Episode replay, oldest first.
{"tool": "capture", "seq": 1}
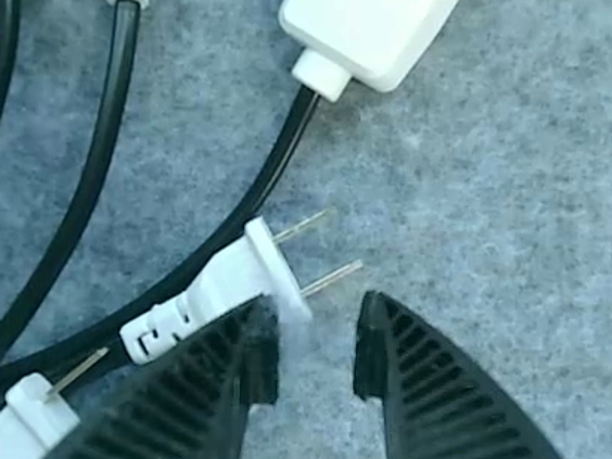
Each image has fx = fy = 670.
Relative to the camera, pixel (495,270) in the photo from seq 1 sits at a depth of 14.6 cm.
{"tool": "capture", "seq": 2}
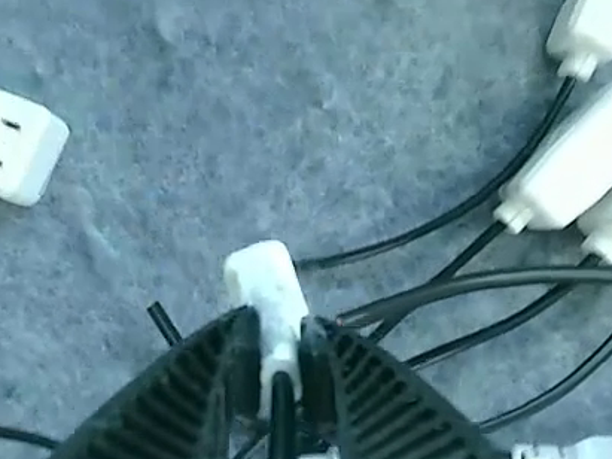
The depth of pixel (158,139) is 22.5 cm.
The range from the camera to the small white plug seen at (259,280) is 14.5 cm.
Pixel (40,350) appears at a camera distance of 21.6 cm.
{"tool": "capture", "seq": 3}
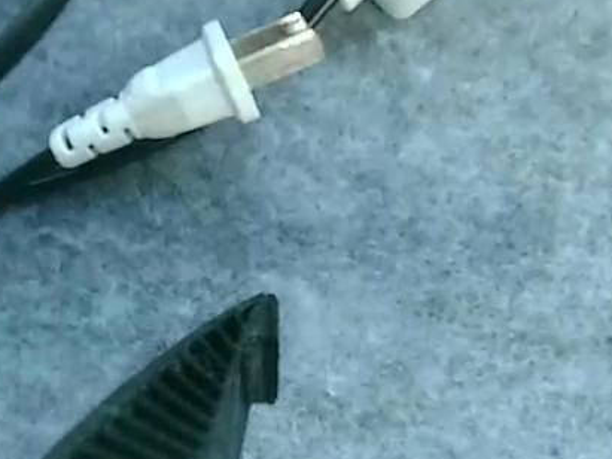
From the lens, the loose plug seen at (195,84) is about 11.9 cm away.
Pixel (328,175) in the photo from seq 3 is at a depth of 14.2 cm.
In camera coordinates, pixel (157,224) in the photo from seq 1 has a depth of 14.9 cm.
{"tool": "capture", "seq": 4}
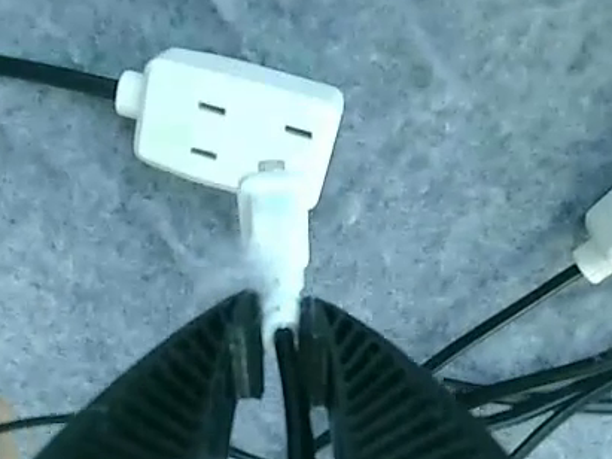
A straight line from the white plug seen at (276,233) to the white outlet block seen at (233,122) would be 4.8 cm long.
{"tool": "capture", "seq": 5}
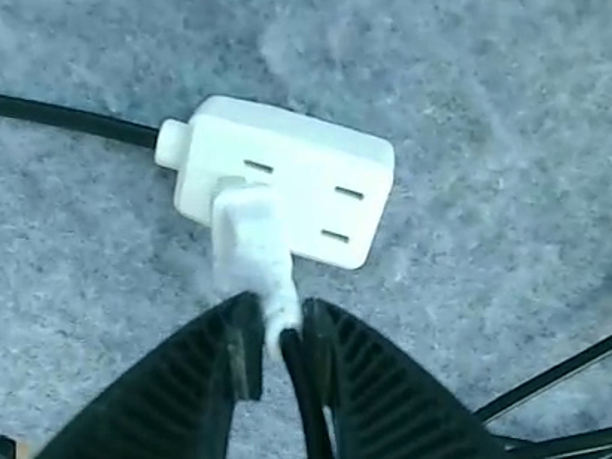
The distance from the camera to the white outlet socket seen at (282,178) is 16.0 cm.
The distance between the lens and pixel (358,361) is 11.1 cm.
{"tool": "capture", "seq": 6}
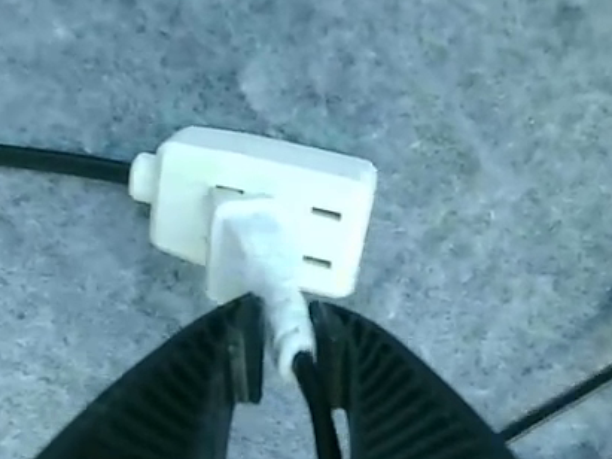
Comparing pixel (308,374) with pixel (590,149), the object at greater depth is pixel (590,149).
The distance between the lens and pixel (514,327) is 18.2 cm.
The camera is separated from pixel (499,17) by 14.1 cm.
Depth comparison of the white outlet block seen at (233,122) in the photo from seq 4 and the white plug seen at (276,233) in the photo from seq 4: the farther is the white outlet block.
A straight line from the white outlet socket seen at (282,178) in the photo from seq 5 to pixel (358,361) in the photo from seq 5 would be 6.1 cm long.
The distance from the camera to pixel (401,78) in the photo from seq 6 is 14.7 cm.
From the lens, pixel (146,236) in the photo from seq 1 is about 14.9 cm away.
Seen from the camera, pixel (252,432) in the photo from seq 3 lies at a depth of 13.8 cm.
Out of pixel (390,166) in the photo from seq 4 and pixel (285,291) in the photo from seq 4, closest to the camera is pixel (285,291) in the photo from seq 4.
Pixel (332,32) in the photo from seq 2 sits 23.2 cm from the camera.
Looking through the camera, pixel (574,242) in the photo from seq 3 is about 14.6 cm away.
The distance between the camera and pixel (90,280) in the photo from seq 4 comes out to 21.2 cm.
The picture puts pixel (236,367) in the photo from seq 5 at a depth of 11.3 cm.
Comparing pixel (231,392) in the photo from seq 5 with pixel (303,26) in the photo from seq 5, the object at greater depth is pixel (303,26) in the photo from seq 5.
